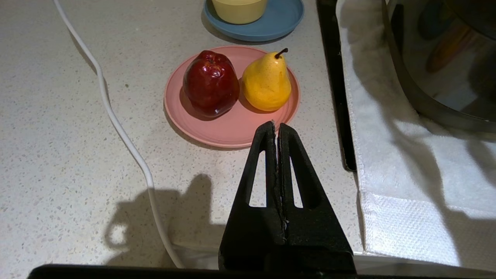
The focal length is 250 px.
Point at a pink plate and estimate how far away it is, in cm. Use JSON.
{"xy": [226, 132], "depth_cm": 33.2}
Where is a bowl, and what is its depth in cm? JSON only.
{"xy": [238, 12], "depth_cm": 42.0}
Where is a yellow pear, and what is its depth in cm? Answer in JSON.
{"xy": [266, 78], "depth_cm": 31.2}
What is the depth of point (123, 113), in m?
0.35
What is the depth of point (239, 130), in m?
0.33
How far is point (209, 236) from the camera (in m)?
0.27
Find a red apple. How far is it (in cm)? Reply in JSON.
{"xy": [210, 85], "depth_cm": 28.9}
